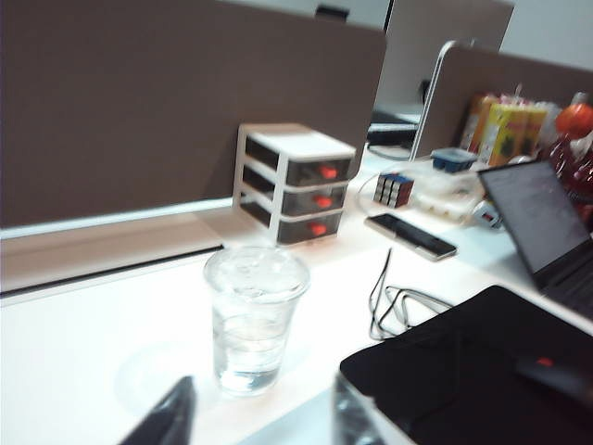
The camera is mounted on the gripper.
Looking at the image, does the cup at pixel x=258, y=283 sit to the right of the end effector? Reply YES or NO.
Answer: NO
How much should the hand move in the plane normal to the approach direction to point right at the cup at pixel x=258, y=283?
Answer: Go 3.2 cm to the left and 13.6 cm down.
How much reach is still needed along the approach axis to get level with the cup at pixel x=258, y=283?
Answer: The cup at pixel x=258, y=283: 22.0 cm.
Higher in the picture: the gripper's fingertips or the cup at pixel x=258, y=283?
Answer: The cup at pixel x=258, y=283 is higher in the picture.
